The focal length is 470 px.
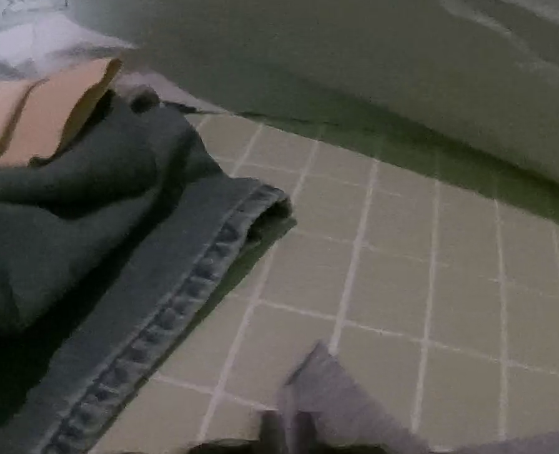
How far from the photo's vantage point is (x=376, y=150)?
277mm

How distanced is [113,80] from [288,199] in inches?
4.24

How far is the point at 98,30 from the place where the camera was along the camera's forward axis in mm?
289

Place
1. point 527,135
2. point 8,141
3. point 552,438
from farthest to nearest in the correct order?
1. point 527,135
2. point 8,141
3. point 552,438

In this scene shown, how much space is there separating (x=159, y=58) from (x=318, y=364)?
224mm

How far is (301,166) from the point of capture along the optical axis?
0.262m

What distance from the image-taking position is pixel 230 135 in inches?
11.13

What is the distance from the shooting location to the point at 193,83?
29.3cm

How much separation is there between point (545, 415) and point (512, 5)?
0.583ft

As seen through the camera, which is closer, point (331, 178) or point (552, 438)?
point (552, 438)

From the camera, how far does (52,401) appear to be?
0.494ft

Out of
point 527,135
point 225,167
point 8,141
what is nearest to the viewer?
point 8,141

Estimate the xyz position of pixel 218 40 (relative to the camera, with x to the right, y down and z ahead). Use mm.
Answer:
(-36, -112, 262)

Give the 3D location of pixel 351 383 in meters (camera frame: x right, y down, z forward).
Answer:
(0.028, 0.059, 0.169)

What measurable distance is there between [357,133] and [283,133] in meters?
0.046

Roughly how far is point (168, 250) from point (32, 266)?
0.203 ft

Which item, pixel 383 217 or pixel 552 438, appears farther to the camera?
pixel 383 217

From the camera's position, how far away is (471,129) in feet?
0.786

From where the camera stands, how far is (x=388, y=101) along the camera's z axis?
0.826 ft

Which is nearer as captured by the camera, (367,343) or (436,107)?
(367,343)

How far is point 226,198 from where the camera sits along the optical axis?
0.727 feet

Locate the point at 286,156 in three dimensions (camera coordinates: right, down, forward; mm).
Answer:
(4, -41, 269)
